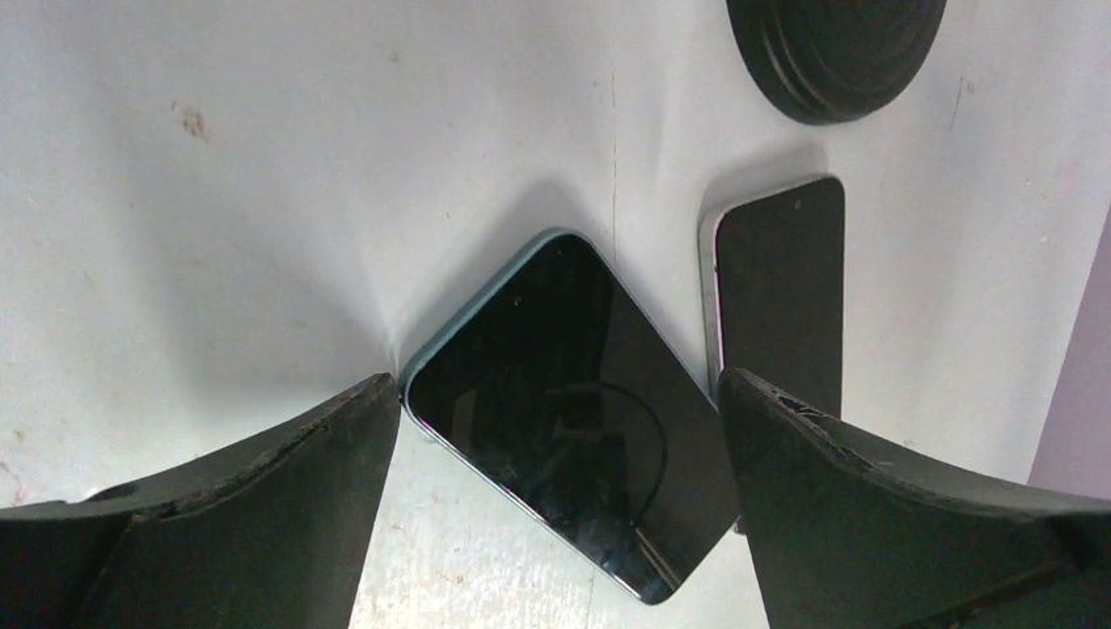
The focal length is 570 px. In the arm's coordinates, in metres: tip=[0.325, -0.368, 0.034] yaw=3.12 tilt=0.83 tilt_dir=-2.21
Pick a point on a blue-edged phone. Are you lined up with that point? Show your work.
Blue-edged phone: pixel (577, 419)
Going straight down, the gripper lands at: (515, 362)
Error right in the image ≈ 0.022 m
Error up in the image ≈ -0.024 m
Image right, in the arm's axes = (cos(yaw), sin(yaw)) = (cos(3.12), sin(3.12)) = (-1.000, 0.022)
Image up, in the arm's axes = (-sin(yaw), cos(yaw)) = (-0.022, -1.000)
Move = error right × image right + error up × image up = 0.022 × (-1.000, 0.022) + (-0.024) × (-0.022, -1.000) = (-0.021, 0.024) m
Target = tip + move = (0.325, -0.368) + (-0.021, 0.024) = (0.304, -0.344) m
Length of the move = √((-0.021)² + 0.024²) = 0.032 m
Lined up (within 0.02 m)? 0.032 ≥ 0.02, so no
